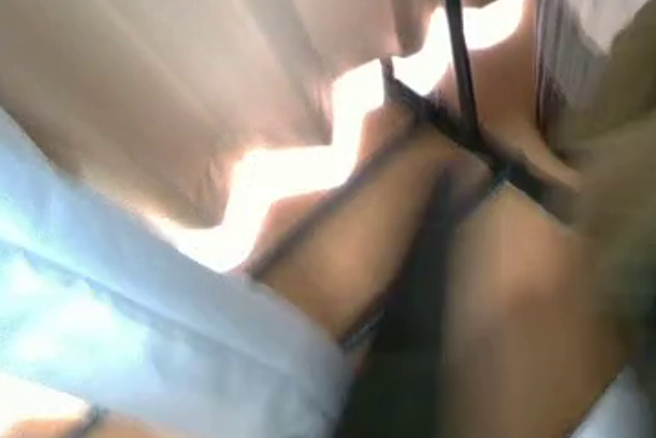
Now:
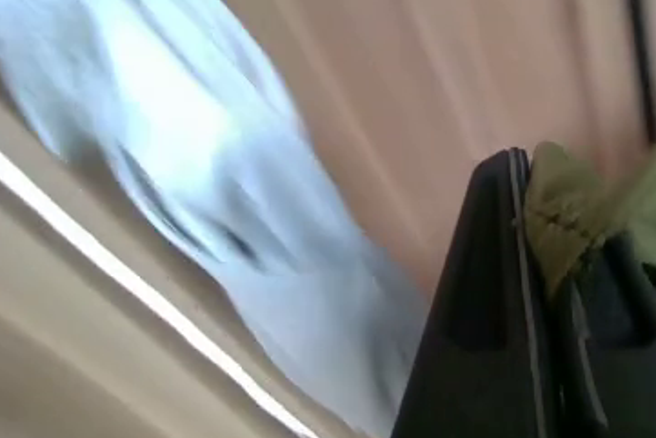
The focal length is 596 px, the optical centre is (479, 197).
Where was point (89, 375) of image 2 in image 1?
out of view
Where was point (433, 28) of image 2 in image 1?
out of view
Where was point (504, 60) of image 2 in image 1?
out of view
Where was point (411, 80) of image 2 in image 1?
out of view
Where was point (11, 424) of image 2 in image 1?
out of view
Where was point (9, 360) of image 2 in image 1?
out of view
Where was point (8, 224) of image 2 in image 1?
out of view
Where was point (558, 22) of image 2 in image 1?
out of view
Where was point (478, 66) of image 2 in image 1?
out of view
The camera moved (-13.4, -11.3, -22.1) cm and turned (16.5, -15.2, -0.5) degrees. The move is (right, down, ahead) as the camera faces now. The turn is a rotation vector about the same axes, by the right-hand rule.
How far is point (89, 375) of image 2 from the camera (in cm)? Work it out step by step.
Same point in image 1: out of view, so can't triangulate
Estimated depth ≈ 63.9 cm
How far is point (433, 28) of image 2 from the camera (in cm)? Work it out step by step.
Same point in image 1: out of view, so can't triangulate
Estimated depth ≈ 69.7 cm
